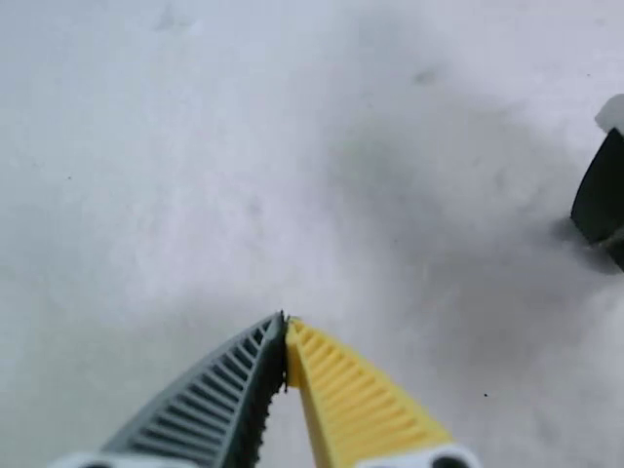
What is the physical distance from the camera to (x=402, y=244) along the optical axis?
7.38 inches

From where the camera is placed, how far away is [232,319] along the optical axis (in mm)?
174

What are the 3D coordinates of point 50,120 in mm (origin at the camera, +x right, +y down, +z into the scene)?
(-133, -58, 223)

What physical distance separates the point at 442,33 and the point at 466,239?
0.413 feet

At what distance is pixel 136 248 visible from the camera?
0.621 ft

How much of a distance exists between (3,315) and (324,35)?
205 mm

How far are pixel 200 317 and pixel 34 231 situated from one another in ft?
0.285

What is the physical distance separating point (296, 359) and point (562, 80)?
0.206 meters

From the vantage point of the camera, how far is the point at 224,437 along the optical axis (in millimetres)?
81

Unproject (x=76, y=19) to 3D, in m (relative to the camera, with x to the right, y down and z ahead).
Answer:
(-0.138, -0.126, 0.257)

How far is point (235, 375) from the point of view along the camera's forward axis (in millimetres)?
99

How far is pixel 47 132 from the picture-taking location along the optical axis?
0.219 meters

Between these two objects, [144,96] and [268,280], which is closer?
[268,280]

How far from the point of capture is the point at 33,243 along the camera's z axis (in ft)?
0.628

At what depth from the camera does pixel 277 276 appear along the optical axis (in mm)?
182

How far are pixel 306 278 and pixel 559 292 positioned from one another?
10.1 centimetres

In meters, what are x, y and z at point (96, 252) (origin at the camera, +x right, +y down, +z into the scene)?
(-0.093, 0.007, 0.189)

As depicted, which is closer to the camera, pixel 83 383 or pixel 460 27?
pixel 83 383

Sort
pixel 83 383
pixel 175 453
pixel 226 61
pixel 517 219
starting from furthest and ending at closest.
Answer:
pixel 226 61 → pixel 517 219 → pixel 83 383 → pixel 175 453

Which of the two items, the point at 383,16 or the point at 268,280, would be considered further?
the point at 383,16

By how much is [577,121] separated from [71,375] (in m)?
0.249

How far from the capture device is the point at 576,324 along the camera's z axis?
6.71 inches

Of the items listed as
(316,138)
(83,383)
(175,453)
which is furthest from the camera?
(316,138)
